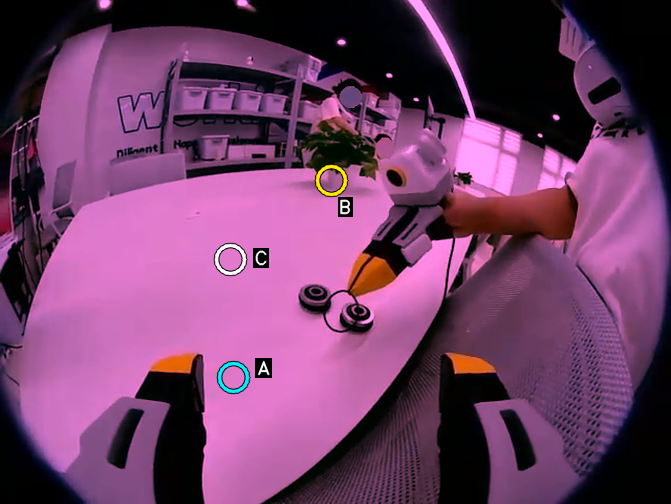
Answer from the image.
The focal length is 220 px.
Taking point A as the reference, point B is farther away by 78 centimeters.
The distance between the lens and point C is 36 centimeters.
